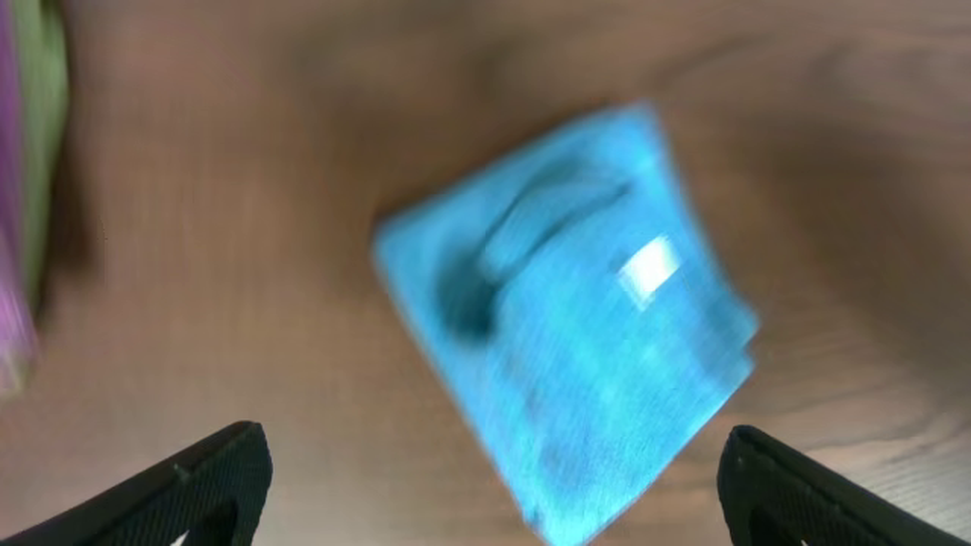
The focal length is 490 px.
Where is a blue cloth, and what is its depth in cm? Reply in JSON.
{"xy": [578, 317], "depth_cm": 24.7}
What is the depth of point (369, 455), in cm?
22.7
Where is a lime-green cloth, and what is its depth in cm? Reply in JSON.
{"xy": [38, 31], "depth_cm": 19.3}
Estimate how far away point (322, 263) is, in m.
0.230
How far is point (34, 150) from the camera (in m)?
0.189
